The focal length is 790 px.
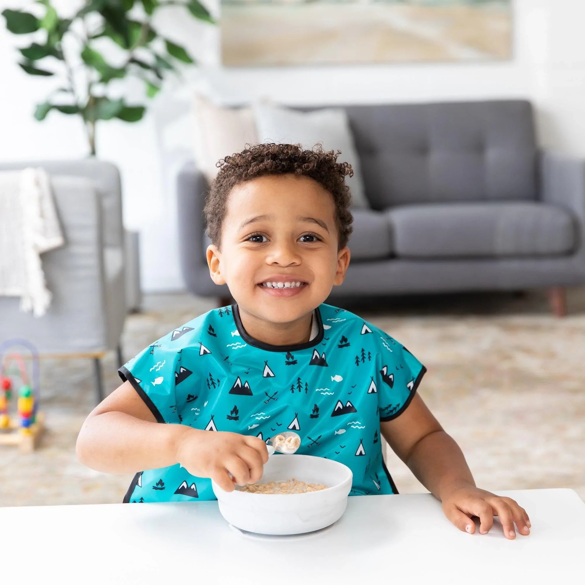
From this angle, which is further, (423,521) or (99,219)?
(99,219)

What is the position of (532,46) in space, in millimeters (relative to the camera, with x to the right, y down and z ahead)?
(1166, -1196, 3820)

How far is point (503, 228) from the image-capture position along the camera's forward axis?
122 inches

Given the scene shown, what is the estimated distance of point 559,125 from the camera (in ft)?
12.8

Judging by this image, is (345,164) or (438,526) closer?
(438,526)

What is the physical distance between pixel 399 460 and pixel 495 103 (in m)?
2.28

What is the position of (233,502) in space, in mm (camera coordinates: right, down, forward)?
(-46, 165, 618)

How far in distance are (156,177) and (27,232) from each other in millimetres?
1800

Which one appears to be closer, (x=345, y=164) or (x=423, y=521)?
(x=423, y=521)

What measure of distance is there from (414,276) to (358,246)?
0.90 ft

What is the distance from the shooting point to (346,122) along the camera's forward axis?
3.53 meters

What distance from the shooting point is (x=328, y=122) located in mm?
3422

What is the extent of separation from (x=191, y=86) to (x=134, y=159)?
0.45 metres

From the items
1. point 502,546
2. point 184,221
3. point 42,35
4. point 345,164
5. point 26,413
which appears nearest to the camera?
point 502,546

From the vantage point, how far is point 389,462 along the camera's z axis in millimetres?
1880

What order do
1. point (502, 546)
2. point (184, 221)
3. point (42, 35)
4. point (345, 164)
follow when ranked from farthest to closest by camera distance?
point (42, 35)
point (184, 221)
point (345, 164)
point (502, 546)

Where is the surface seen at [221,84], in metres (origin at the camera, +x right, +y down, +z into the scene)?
(-0.34, -1.00, 3.80)

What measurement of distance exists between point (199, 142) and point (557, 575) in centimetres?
291

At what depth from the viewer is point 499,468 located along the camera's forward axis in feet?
5.98

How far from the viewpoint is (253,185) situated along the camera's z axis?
33.7 inches

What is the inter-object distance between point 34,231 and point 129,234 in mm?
1331

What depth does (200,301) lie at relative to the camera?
12.1 ft

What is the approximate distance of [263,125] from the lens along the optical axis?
10.9 feet
